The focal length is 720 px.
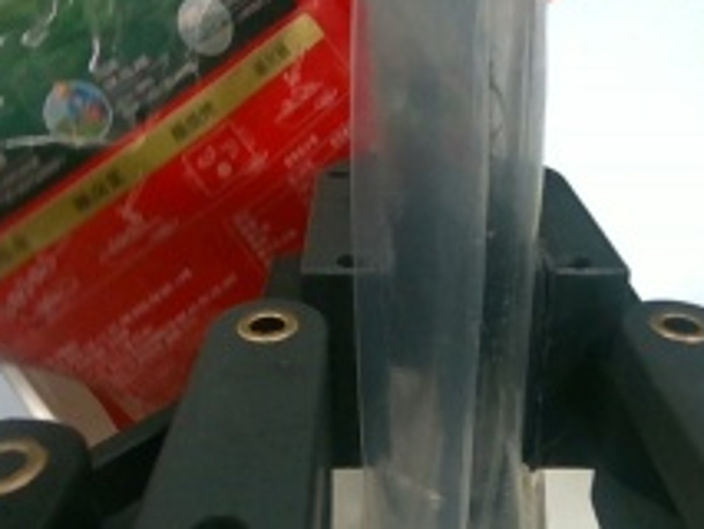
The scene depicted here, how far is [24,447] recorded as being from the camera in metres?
0.06

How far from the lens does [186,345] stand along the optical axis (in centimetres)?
19.3

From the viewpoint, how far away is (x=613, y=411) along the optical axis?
0.268 ft

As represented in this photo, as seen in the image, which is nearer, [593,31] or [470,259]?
[470,259]

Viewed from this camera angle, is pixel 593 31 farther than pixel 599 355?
Yes

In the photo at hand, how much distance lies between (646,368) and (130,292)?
0.448 ft

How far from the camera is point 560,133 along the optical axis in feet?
1.25

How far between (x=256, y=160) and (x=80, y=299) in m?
0.05

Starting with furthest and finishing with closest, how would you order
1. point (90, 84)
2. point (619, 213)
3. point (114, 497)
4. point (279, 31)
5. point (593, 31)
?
point (593, 31) → point (619, 213) → point (279, 31) → point (90, 84) → point (114, 497)

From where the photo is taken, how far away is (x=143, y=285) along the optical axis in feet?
0.59

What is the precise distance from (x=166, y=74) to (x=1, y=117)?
3.6cm

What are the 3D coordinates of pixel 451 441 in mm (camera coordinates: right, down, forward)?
(12, 21, 85)

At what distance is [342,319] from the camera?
8.8 centimetres

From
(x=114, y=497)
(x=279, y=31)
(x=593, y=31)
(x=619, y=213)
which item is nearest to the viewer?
(x=114, y=497)

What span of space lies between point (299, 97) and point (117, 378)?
0.283 ft

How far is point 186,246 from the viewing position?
180mm

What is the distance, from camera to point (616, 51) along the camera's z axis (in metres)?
0.45

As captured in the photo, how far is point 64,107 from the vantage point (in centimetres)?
16.1

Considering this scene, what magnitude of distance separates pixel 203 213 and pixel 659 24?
15.75 inches

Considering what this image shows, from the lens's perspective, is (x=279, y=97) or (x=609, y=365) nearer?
(x=609, y=365)

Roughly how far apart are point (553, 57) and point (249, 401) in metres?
0.43

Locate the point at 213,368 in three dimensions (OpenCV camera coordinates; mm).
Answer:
(-14, 10, 73)

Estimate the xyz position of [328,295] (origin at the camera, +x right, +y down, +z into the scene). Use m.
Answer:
(-0.003, 0.004, 0.088)
